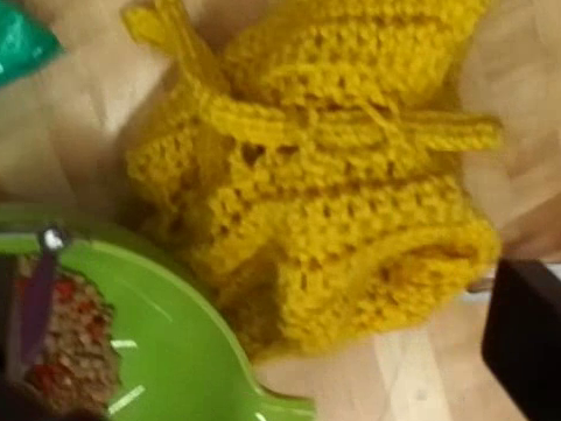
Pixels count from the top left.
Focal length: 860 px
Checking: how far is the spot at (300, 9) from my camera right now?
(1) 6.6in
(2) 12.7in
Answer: (2)
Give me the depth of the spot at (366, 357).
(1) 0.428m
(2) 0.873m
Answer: (1)
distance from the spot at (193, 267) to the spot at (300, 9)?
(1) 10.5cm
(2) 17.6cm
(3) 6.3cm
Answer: (1)
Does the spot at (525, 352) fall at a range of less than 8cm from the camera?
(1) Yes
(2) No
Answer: (2)
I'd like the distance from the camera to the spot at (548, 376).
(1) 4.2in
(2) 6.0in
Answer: (2)
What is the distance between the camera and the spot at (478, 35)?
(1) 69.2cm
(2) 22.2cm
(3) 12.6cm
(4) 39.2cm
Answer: (4)
